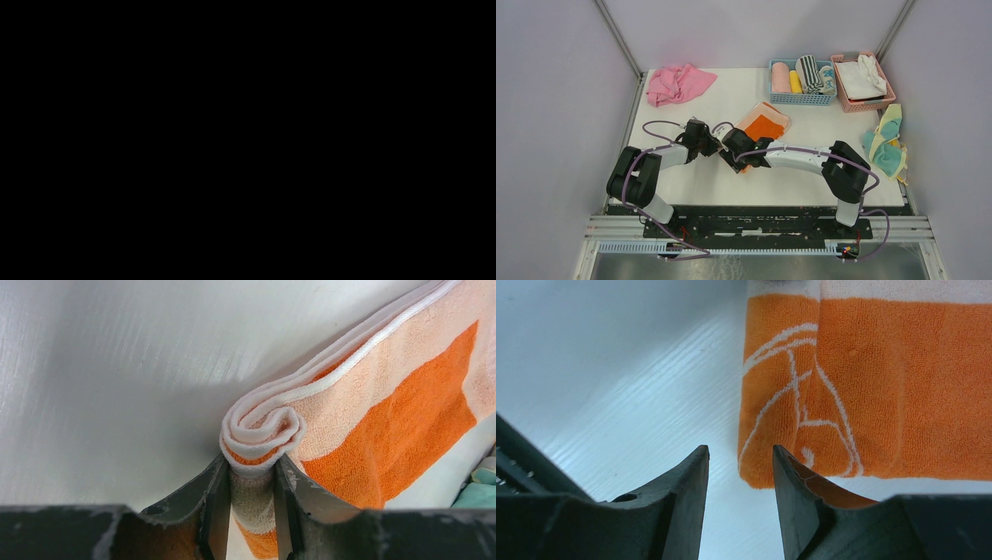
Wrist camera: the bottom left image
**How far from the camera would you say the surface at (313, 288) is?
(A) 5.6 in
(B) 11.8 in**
A

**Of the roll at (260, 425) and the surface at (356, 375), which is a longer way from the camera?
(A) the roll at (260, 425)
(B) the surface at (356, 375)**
B

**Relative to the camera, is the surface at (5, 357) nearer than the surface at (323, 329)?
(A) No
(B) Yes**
B

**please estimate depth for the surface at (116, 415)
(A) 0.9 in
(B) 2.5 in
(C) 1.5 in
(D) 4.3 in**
D

